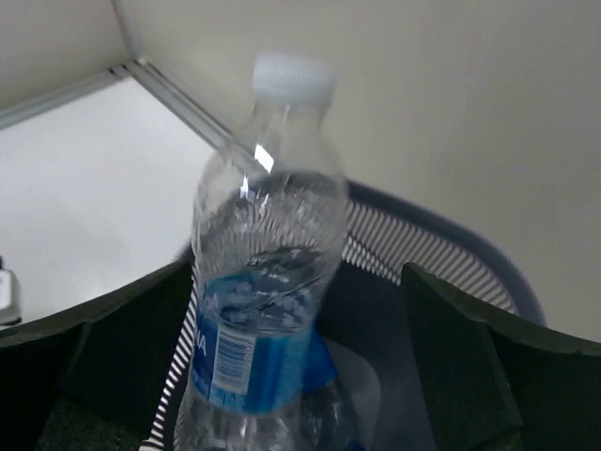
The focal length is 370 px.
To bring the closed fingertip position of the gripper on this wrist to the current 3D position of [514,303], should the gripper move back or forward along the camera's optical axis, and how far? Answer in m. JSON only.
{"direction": "forward", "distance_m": 0.129}

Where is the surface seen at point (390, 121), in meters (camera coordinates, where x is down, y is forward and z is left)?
(-0.121, 0.440, -0.097)

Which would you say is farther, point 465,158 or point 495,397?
point 465,158

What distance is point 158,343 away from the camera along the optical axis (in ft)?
0.39

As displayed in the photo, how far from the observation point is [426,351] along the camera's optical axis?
0.12 m

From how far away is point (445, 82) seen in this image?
362 mm

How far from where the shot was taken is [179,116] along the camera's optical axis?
73.3cm

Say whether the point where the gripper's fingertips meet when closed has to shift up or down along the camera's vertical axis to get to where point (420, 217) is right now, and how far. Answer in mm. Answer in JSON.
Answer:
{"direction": "up", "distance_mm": 23}

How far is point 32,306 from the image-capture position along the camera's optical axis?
1.608 ft

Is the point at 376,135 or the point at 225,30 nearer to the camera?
the point at 376,135

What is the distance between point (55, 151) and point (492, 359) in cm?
75.7

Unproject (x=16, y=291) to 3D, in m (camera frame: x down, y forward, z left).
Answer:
(0.062, 0.328, 0.264)

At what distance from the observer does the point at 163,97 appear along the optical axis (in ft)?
2.48

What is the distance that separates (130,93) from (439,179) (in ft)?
2.10

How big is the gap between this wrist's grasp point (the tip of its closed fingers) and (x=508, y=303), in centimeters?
21.3

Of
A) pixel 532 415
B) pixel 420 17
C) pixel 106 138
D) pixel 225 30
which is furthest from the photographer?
pixel 106 138

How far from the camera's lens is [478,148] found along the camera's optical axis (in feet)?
1.24

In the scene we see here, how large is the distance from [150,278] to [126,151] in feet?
2.06

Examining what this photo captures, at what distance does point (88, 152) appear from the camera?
2.125ft

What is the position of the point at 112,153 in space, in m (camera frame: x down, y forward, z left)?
(-0.124, 0.654, 0.352)

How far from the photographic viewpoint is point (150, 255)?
1.828 ft

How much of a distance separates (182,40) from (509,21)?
572mm

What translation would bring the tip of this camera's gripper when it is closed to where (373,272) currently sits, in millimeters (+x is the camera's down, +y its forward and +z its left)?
(32, 224, -71)

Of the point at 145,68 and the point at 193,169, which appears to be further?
the point at 145,68

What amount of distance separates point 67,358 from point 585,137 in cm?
37.3

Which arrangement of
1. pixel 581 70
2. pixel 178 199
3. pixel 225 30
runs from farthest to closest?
pixel 178 199 > pixel 225 30 > pixel 581 70

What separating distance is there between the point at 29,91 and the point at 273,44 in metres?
0.55
